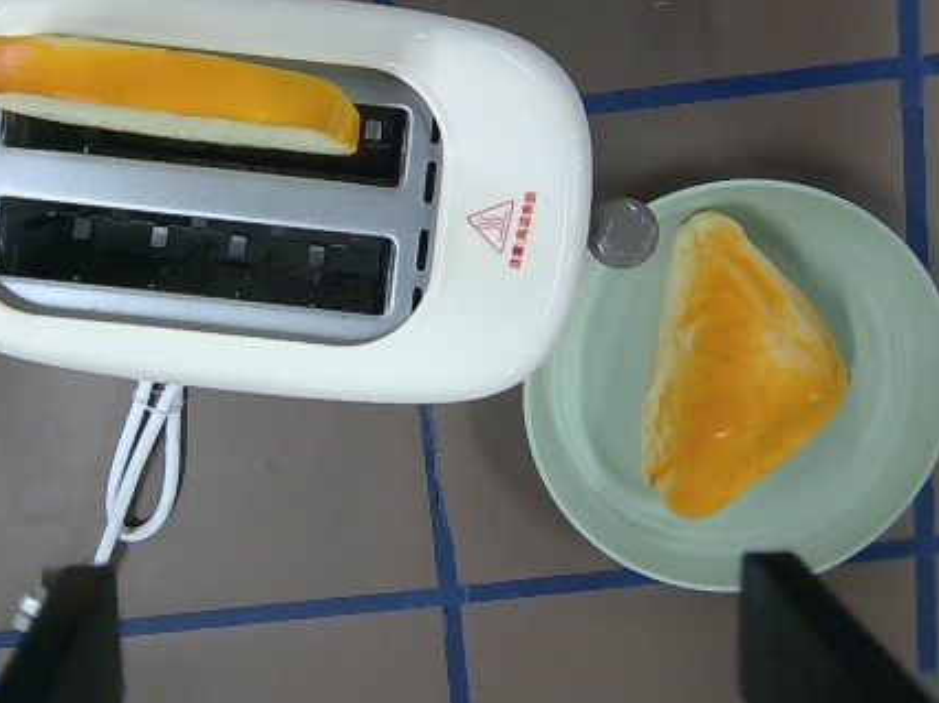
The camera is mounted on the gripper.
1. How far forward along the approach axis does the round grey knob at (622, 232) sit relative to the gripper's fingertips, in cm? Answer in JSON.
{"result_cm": 18.8}
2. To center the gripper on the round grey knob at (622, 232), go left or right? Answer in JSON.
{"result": "right"}
